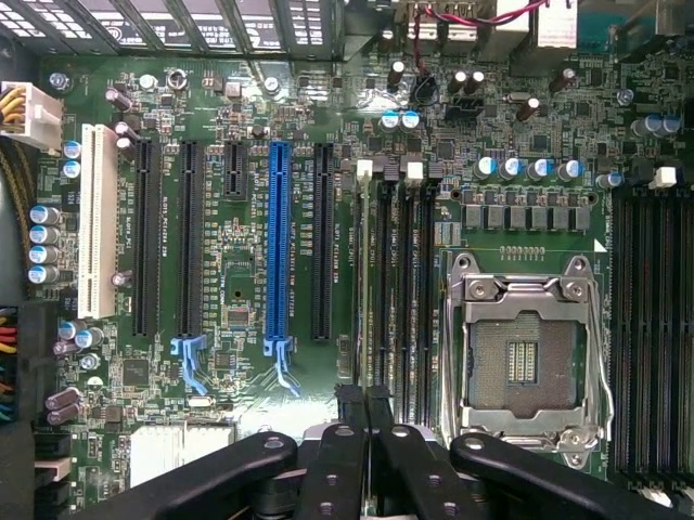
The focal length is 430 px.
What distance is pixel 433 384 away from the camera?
201 mm

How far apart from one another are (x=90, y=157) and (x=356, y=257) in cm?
12.6

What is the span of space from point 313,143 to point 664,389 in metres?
0.20

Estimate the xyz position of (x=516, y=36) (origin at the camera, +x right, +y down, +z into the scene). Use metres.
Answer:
(0.073, -0.098, 0.180)

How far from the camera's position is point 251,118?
20.2 centimetres

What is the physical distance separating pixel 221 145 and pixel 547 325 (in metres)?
0.18

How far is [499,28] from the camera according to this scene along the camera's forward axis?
0.580 feet

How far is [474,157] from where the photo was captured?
20.4 cm

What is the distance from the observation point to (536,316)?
0.658 feet

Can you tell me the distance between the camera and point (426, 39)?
7.49 inches

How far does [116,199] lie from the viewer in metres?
0.20

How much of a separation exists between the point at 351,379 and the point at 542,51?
0.549 feet

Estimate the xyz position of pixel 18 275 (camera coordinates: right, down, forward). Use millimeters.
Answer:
(-152, 5, 196)

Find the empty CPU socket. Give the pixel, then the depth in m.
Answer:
[526, 351], 0.200 m

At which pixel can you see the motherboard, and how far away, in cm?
(240, 272), 20.1 cm

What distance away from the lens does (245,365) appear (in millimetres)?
201
